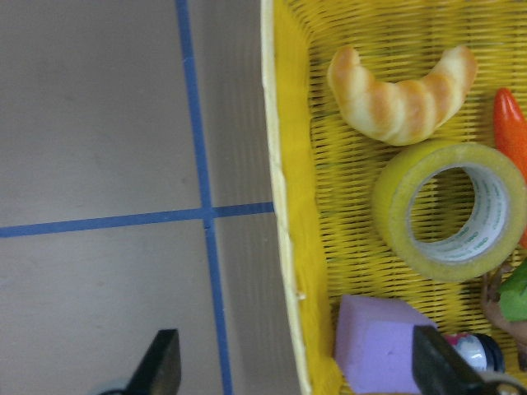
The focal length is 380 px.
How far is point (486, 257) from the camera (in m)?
0.309
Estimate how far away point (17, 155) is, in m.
0.342
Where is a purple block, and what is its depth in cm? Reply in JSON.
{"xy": [378, 341], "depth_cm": 29.9}
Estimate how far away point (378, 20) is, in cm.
31.5
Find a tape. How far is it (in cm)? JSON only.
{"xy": [450, 212], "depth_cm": 35.0}
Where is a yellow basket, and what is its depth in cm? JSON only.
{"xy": [283, 206], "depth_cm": 27.1}
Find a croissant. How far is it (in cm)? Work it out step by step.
Location: (400, 92)
Opposite edges: (334, 97), (465, 95)
Size in the image = sqrt((465 - 334)^2 + (97 - 95)^2) = 131 px
Actual size: about 10.2 cm
Distance from the camera = focal length * actual size / size in the image = 380 * 10.2 / 131 = 29.6 cm
